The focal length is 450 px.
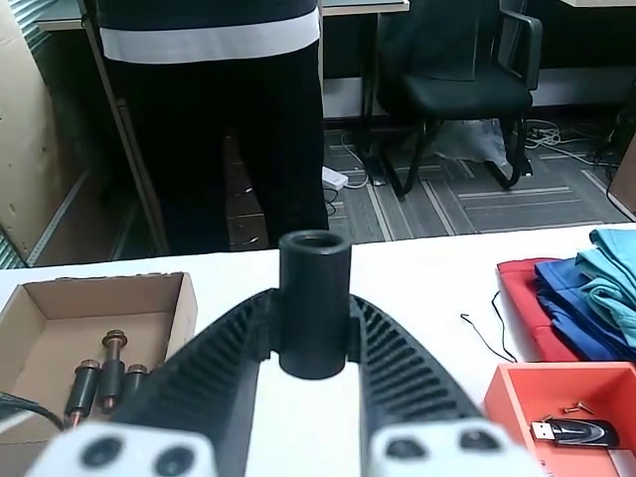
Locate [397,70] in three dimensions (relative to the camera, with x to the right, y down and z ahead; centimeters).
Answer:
(25.2, -60.3, 160.5)

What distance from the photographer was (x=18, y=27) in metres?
1.252

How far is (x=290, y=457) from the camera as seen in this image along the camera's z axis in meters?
0.332

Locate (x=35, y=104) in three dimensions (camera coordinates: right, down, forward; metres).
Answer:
(-0.848, -0.389, 1.301)

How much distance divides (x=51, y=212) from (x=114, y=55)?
746mm

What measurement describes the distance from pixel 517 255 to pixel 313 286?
41.2 cm

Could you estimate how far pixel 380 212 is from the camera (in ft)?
5.264

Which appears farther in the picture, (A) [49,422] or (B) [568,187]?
(B) [568,187]

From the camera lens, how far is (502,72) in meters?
1.599

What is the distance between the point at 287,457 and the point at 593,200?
164.8 centimetres

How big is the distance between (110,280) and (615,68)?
2196 mm

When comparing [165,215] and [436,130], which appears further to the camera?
[436,130]

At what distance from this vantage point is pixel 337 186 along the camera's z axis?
167.9 centimetres

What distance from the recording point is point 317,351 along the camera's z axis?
0.140 m

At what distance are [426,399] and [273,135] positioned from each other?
0.836 metres

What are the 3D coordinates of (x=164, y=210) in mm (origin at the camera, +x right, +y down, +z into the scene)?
(-376, -66, 1036)

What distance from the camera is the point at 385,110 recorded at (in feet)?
5.858

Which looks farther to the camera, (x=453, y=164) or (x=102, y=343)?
(x=453, y=164)

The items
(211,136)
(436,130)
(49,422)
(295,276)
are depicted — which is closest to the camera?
(295,276)

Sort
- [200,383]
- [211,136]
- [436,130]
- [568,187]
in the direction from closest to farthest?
[200,383], [211,136], [568,187], [436,130]

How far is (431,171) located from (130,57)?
127.4 cm

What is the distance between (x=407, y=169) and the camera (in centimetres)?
179.2

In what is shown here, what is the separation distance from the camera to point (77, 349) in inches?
16.05
